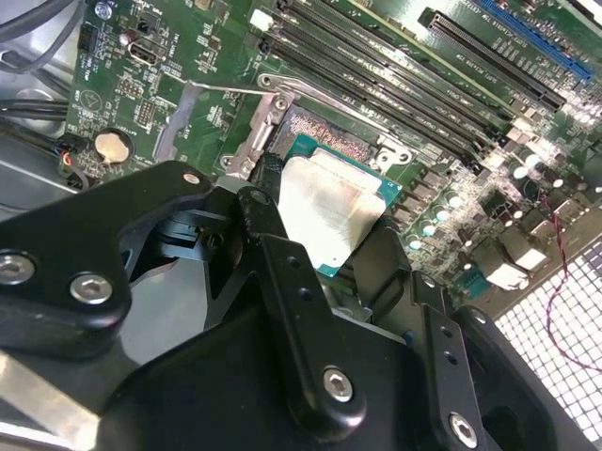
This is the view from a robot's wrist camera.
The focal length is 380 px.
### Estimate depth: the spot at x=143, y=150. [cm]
Around 23.2 cm

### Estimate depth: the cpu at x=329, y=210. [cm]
Around 14.8 cm

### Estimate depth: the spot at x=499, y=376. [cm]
Around 9.8 cm

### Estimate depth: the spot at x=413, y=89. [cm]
Around 20.4 cm

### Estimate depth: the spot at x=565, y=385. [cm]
Around 20.3 cm

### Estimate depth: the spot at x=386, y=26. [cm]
Around 18.6 cm

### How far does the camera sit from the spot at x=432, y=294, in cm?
Around 11.3 cm

